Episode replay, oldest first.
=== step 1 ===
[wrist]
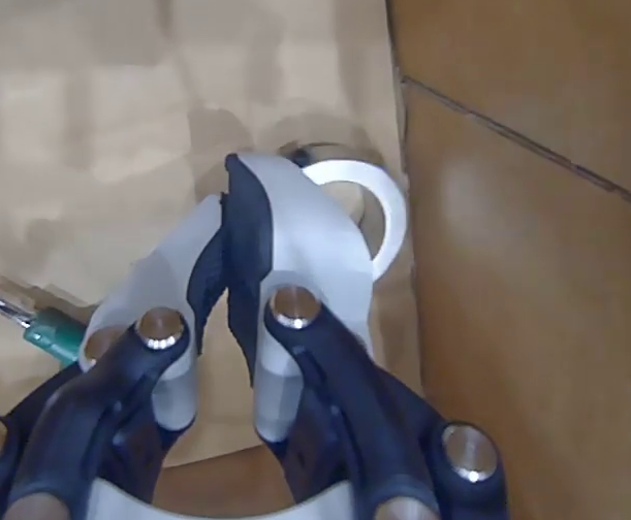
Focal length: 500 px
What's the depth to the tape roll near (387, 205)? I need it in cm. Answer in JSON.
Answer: {"value_cm": 16.4}
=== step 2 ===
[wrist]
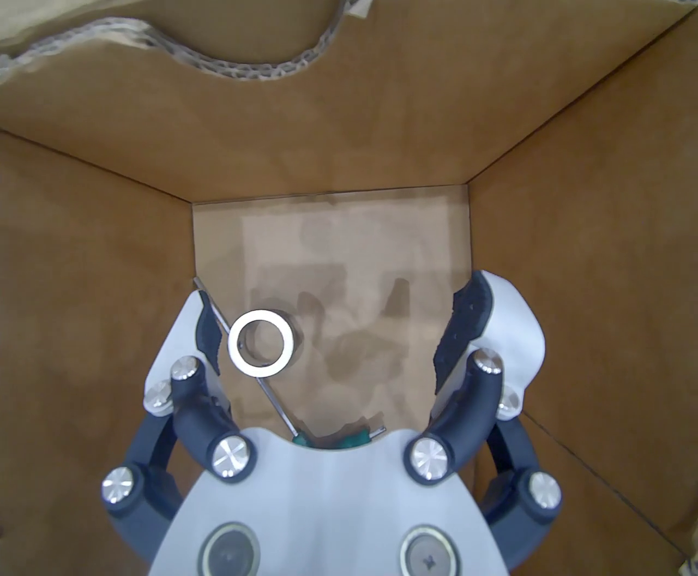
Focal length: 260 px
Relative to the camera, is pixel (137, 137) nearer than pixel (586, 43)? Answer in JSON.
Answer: {"value": false}
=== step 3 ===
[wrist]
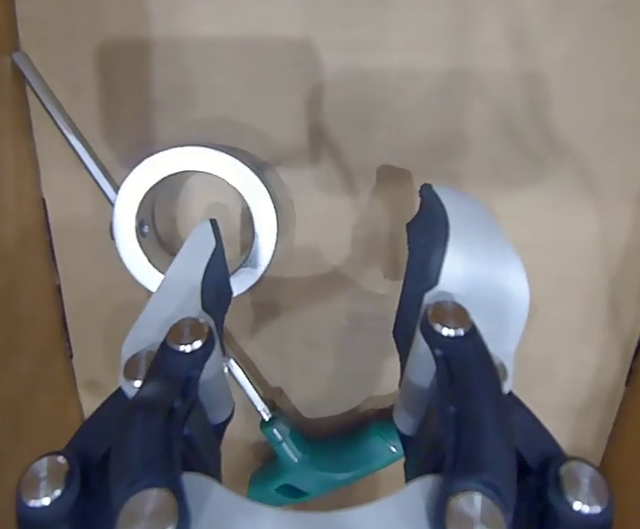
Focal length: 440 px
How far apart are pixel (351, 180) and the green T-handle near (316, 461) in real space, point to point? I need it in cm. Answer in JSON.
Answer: {"value_cm": 10.7}
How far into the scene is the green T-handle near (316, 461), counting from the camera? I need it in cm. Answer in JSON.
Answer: {"value_cm": 17.0}
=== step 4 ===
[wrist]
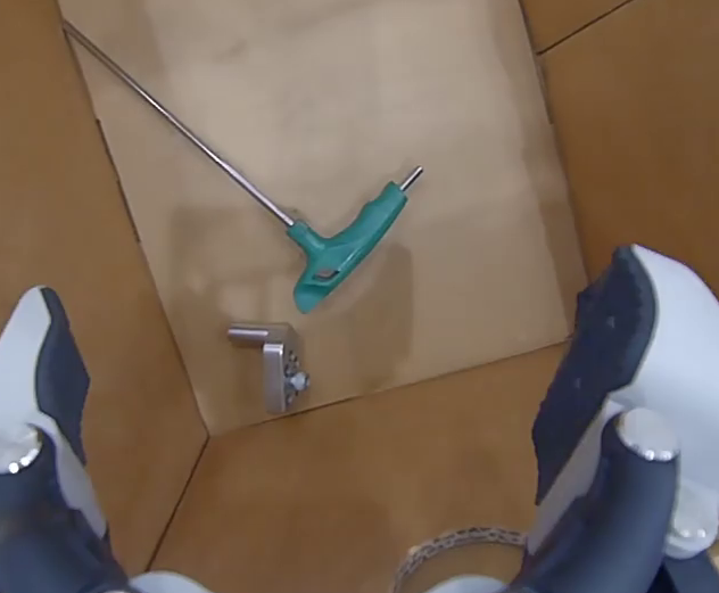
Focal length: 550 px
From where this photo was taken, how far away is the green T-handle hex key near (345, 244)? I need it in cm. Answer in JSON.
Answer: {"value_cm": 26.6}
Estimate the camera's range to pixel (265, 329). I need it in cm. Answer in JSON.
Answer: {"value_cm": 27.7}
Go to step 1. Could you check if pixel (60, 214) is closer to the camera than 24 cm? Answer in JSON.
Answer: {"value": true}
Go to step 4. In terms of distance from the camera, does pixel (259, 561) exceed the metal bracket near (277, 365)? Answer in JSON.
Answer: {"value": false}
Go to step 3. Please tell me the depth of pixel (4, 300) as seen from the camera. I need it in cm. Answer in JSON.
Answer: {"value_cm": 13.4}
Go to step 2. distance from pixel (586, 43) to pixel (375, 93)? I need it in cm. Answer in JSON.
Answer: {"value_cm": 6.3}
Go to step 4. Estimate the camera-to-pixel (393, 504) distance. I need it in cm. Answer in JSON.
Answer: {"value_cm": 20.6}
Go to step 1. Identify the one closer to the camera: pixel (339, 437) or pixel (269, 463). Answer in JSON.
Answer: {"value": "pixel (339, 437)"}
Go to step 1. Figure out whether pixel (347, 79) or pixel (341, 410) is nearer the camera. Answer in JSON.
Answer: {"value": "pixel (341, 410)"}
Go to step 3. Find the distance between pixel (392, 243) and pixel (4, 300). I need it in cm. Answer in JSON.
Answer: {"value_cm": 12.4}
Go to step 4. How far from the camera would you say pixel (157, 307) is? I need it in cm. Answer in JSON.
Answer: {"value_cm": 27.7}
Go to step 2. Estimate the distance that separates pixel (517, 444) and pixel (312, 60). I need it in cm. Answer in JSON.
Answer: {"value_cm": 12.3}
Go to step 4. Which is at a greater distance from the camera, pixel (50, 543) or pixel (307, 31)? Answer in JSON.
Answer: {"value": "pixel (307, 31)"}
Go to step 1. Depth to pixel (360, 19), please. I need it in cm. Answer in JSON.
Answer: {"value_cm": 14.0}
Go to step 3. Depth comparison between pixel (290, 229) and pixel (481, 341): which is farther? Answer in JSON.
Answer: {"value": "pixel (290, 229)"}
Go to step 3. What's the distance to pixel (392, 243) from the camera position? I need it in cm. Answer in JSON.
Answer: {"value_cm": 14.9}
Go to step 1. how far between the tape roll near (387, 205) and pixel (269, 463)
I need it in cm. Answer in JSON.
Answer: {"value_cm": 13.0}
